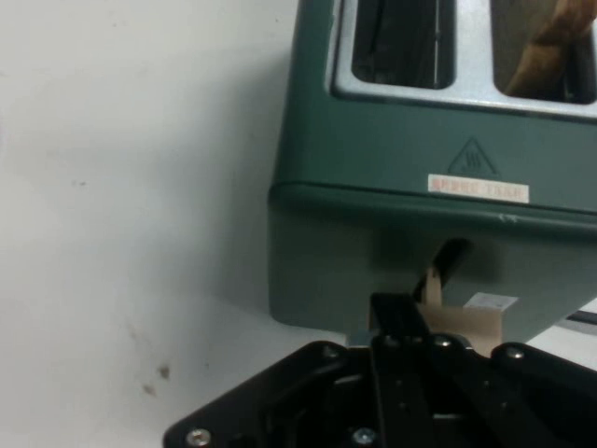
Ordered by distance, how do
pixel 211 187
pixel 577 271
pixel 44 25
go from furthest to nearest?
pixel 44 25 → pixel 211 187 → pixel 577 271

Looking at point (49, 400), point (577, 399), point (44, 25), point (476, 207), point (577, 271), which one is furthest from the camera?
point (44, 25)

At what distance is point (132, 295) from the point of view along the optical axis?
323 mm

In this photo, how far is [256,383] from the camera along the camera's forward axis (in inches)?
4.85

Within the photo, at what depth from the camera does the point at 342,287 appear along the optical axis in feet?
0.776

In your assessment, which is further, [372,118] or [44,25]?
[44,25]

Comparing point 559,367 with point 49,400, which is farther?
point 49,400

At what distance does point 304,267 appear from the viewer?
0.721 ft

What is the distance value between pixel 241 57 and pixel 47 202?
16.2cm

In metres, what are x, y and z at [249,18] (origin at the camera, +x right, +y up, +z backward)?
(-0.036, 0.150, -0.415)

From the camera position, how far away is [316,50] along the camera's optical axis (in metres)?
0.197

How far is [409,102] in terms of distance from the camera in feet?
0.610

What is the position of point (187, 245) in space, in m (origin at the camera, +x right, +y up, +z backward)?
(-0.066, -0.013, -0.338)

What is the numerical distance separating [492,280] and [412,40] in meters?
0.141

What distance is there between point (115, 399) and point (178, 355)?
0.038 meters

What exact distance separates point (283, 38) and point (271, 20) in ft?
0.063

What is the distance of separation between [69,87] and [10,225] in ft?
0.344

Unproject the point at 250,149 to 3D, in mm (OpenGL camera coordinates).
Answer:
(-32, 48, -367)

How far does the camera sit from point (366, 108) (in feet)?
0.608

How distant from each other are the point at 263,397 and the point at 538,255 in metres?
0.111

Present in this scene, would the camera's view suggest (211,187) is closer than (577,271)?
No

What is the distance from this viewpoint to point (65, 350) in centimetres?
31.0

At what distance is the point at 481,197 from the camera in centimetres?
17.3
